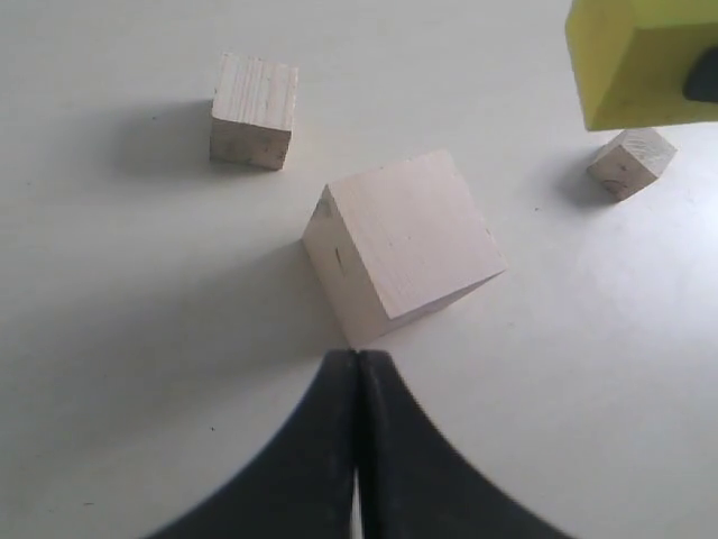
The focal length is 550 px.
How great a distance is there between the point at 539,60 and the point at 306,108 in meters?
0.222

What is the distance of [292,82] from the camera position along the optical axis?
1.153ft

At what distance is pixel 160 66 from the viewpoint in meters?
0.389

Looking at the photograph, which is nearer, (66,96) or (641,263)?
(66,96)

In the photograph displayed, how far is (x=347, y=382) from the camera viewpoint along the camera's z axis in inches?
3.90

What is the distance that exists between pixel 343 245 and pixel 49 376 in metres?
0.172

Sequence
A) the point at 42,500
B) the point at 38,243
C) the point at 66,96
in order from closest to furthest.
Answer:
1. the point at 42,500
2. the point at 38,243
3. the point at 66,96

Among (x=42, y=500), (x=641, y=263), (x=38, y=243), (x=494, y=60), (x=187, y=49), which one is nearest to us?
(x=42, y=500)

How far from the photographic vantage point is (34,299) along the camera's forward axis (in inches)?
12.26

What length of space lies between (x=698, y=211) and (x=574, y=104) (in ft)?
0.448

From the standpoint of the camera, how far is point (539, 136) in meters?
0.456

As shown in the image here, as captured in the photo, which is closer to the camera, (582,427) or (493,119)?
(582,427)

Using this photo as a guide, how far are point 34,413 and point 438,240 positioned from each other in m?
0.231

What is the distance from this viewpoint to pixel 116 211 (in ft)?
1.122

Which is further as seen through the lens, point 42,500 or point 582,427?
point 582,427

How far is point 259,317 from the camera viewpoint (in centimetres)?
34.0

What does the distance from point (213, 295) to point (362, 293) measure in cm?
9.9

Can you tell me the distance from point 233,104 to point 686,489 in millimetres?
386

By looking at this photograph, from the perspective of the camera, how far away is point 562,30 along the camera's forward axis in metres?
0.511

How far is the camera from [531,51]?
19.34 inches

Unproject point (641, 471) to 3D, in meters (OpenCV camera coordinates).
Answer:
(0.187, 0.150, 0.368)

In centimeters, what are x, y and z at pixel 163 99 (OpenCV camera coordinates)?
(-13.2, -9.9, 37.9)

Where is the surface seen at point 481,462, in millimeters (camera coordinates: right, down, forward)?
(77, 134, 343)
